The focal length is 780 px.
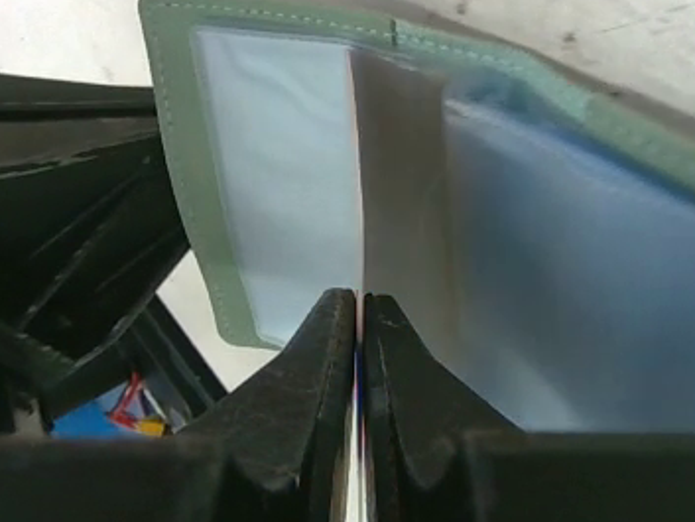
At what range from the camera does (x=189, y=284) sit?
0.365 metres

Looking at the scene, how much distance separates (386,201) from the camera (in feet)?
0.529

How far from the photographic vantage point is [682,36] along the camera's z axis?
0.100 meters

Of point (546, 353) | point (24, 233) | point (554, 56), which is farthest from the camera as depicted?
point (24, 233)

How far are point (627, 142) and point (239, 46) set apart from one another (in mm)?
82

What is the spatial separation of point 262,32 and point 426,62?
0.035 metres

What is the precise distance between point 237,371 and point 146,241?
0.175 m

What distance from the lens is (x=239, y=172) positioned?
17.8cm

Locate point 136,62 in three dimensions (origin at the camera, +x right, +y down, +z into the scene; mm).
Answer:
(-78, -74, 286)

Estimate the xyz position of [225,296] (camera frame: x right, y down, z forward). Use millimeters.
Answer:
(-32, 9, 206)

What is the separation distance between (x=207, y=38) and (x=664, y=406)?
0.111 metres

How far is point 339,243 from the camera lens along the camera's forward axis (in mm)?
180

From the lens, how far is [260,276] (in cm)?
19.8

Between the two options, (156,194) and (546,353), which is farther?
(156,194)

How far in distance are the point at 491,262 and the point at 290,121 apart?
0.052m

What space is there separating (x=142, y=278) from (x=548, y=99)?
0.117 meters

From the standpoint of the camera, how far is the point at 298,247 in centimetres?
18.6

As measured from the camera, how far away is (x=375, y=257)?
17.1 centimetres

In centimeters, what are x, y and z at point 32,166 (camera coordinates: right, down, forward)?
(-6.5, -2.0, 16.2)

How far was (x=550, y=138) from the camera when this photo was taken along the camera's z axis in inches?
4.85

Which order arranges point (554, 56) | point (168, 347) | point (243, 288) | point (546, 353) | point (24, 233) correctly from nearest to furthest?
1. point (554, 56)
2. point (546, 353)
3. point (24, 233)
4. point (243, 288)
5. point (168, 347)

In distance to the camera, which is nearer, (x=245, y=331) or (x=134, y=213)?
(x=134, y=213)

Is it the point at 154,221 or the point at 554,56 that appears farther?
the point at 154,221
